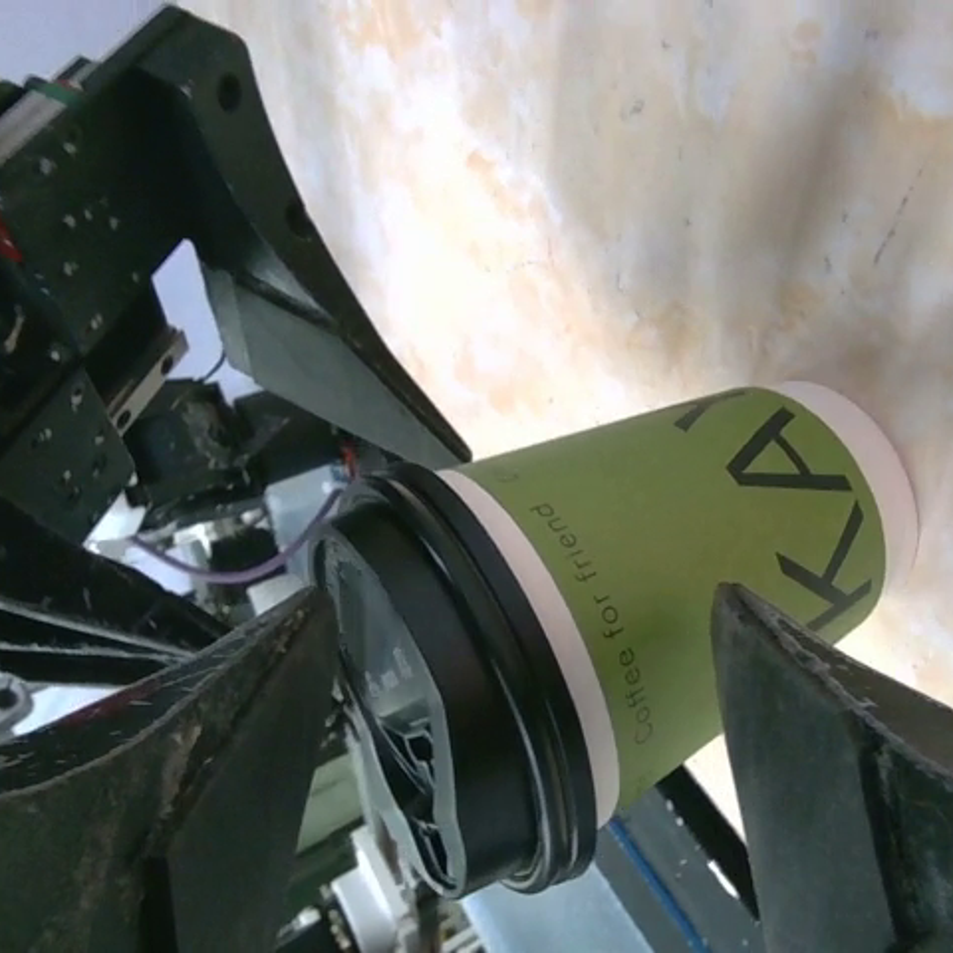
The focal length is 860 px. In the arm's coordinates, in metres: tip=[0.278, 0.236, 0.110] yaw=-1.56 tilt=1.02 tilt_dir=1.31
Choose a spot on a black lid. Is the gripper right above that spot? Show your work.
Black lid: at (479, 775)
Going straight down, the gripper lands at: (612, 562)
Error right in the image ≈ 0.017 m (measured in the arm's xy plane; from this camera angle, the point appears left of the landing spot)
Error up in the image ≈ -0.015 m
Image right, in the arm's axes = (cos(yaw), sin(yaw)) = (cos(-1.56), sin(-1.56)) = (0.011, -1.000)
Image up, in the arm's axes = (-sin(yaw), cos(yaw)) = (1.000, 0.011)
Move = error right × image right + error up × image up = 0.017 × (0.011, -1.000) + (-0.015) × (1.000, 0.011) = (-0.015, -0.017) m
New position = tip + move = (0.278, 0.236) + (-0.015, -0.017) = (0.263, 0.219) m
Distance to move = √((-0.015)² + (-0.017)²) = 0.023 m
Lined up (within 0.02 m)? 0.023 ≥ 0.02, so no
